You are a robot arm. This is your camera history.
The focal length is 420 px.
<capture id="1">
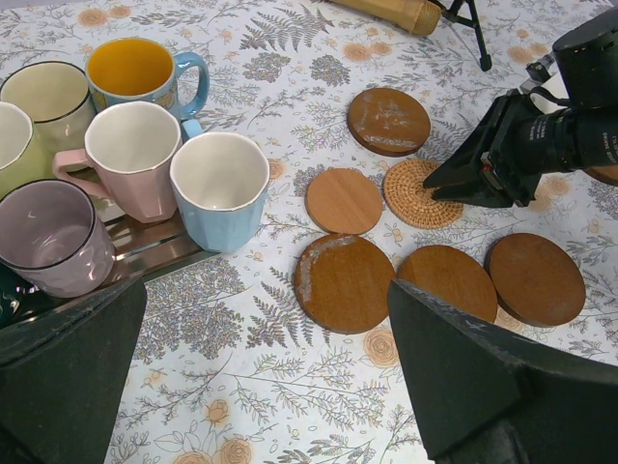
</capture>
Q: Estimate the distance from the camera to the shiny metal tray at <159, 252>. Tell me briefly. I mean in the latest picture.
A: That's 42.5 centimeters.
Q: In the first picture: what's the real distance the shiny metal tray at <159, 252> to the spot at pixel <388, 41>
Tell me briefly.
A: About 47.1 centimeters apart.
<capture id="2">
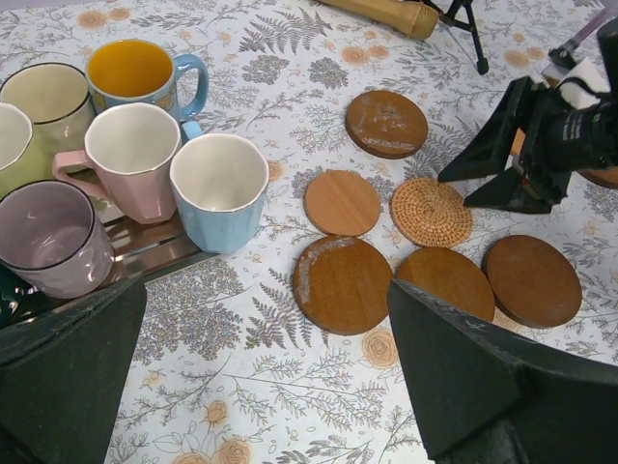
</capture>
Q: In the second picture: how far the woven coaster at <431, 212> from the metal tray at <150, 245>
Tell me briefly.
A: It's about 32.6 centimeters.
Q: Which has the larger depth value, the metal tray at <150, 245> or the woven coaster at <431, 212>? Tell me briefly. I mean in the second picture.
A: That would be the woven coaster.
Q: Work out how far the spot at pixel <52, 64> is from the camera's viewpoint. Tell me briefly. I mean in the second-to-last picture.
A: 41.3 centimeters.
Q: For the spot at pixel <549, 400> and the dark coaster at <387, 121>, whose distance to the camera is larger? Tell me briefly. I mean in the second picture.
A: I'd go with the dark coaster at <387, 121>.
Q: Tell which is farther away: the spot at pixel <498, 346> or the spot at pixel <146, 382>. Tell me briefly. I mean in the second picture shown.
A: That would be the spot at pixel <146, 382>.
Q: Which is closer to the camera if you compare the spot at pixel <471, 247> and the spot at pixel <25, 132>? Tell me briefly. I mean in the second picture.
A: The spot at pixel <25, 132>, I think.
